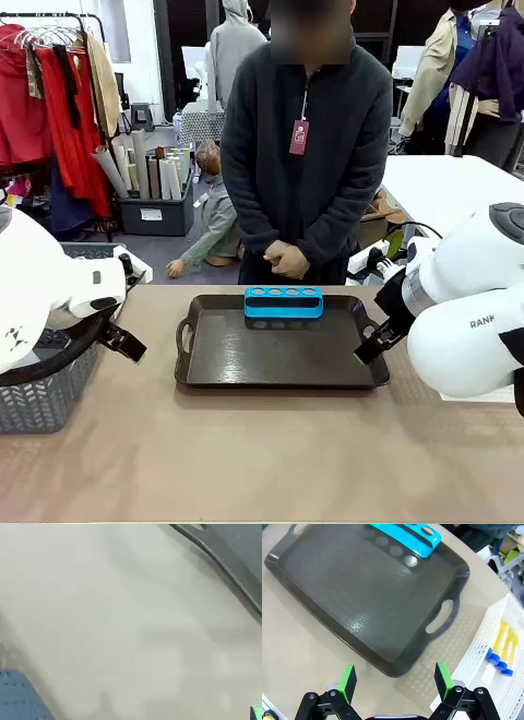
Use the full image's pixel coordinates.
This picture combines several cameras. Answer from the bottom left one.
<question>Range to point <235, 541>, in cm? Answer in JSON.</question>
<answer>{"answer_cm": 24.1}</answer>
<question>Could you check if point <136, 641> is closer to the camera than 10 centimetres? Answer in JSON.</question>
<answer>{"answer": false}</answer>
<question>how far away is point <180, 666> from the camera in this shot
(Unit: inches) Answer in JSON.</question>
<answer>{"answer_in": 9.6}</answer>
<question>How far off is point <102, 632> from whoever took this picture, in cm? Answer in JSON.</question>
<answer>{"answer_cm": 25.8}</answer>
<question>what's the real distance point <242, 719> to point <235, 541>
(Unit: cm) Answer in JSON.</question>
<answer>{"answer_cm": 13.0}</answer>
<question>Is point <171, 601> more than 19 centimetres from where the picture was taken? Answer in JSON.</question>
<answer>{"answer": true}</answer>
